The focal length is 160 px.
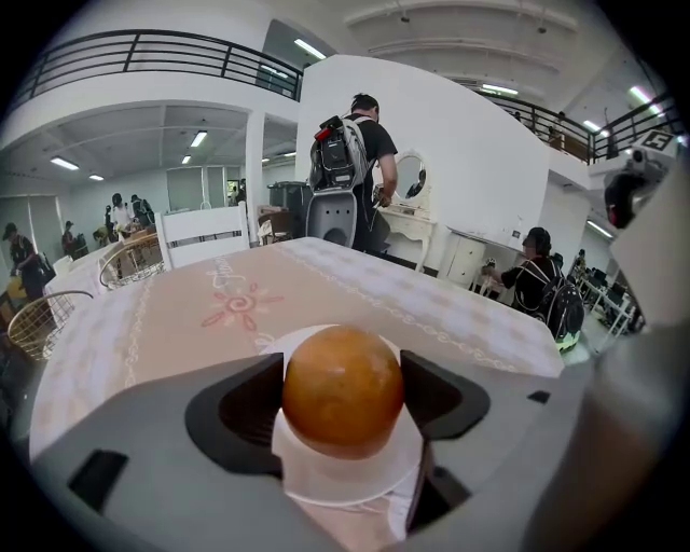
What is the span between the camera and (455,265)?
1460 mm

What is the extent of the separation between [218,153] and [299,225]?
4.376 m

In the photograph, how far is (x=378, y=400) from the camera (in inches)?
2.41

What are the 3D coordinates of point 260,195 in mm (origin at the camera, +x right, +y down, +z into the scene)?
(-1478, -1399, 2509)

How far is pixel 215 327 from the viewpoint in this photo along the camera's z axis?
0.159 meters

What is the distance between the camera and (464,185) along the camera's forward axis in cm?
154.7

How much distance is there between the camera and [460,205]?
1.647m

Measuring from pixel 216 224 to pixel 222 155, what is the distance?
561.1 centimetres

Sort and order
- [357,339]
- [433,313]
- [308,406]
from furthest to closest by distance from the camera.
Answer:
[433,313] → [357,339] → [308,406]

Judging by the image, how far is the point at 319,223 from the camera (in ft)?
3.358

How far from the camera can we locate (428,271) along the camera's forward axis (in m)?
2.138

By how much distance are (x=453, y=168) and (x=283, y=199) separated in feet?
7.777

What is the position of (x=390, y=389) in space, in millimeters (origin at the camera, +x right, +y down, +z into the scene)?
(22, 54, 66)

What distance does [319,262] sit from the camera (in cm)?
36.2

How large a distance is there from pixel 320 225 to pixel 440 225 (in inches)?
64.64

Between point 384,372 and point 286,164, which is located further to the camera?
point 286,164

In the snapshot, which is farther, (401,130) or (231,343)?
(401,130)

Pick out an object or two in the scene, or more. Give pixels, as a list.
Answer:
- small white plate [345, 483]
